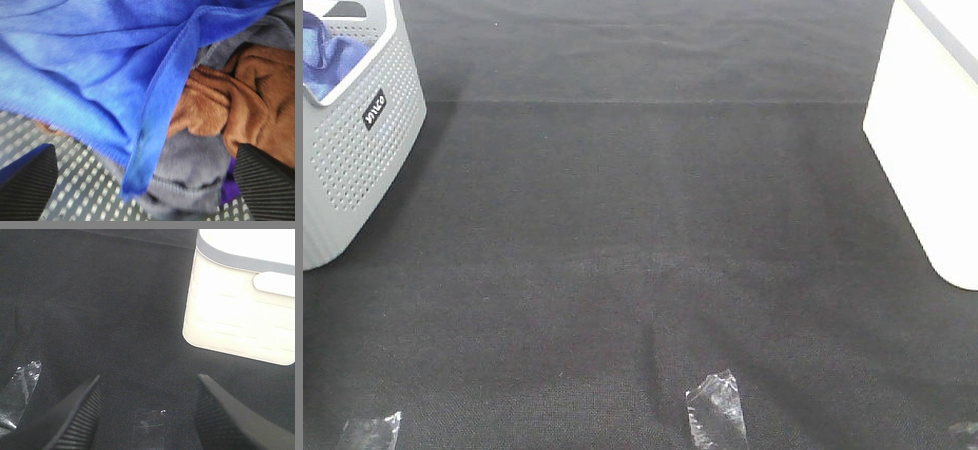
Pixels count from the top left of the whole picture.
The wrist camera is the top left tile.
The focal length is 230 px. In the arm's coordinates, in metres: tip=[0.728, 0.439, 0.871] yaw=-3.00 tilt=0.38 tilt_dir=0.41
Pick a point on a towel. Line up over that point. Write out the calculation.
Towel: at (92, 69)
Where the gripper would land: (180, 99)
Offset right in the image ≈ -0.069 m
Offset up in the image ≈ 0.023 m
Image right, in the arm's axes = (cos(yaw), sin(yaw)) = (cos(-3.00), sin(-3.00)) = (-0.990, -0.141)
Image up, in the arm's axes = (-sin(yaw), cos(yaw)) = (0.141, -0.990)
Move = offset right × image right + offset up × image up = -0.069 × (-0.990, -0.141) + 0.023 × (0.141, -0.990) = (0.072, -0.013) m
Goal = tip + move = (0.728, 0.439) + (0.072, -0.013) = (0.800, 0.426) m
Length of the move = √(0.072² + (-0.013)²) = 0.073 m
Already lined up (within 0.02 m)? 0.073 ≥ 0.02, so no
